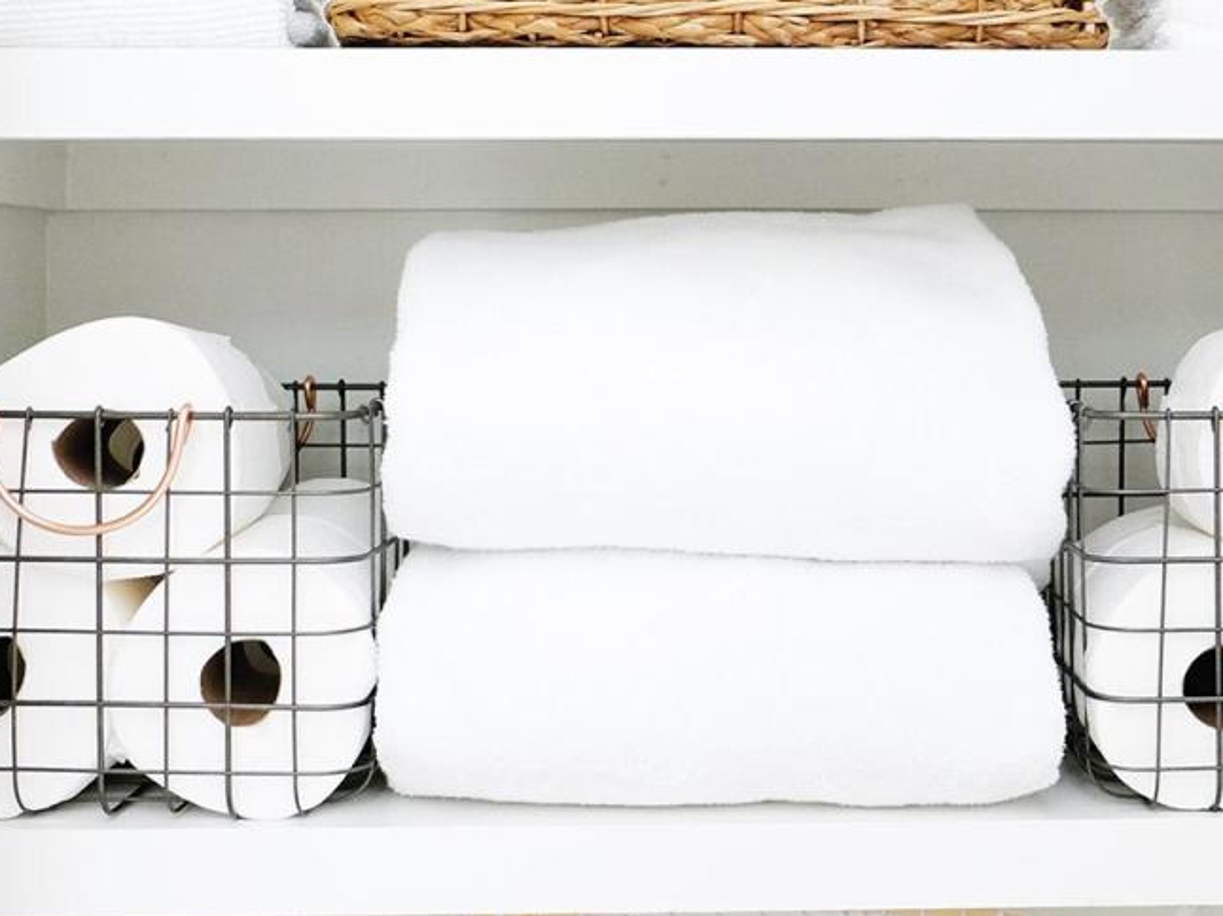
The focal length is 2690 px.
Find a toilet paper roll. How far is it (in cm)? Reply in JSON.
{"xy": [131, 441], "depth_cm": 131.6}
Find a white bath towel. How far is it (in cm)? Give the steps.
Position in the image: (729, 388)
Opposite edges: (390, 385), (1063, 400)
Apparent span = sqrt((1063 - 390)^2 + (400 - 385)^2) = 673 px
Real span: about 30.9 cm
Distance = focal length * real span / apparent span = 2690 * 30.9 / 673 = 123.5 cm
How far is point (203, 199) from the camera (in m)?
1.606
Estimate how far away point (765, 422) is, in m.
1.226
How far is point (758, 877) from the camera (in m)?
1.231
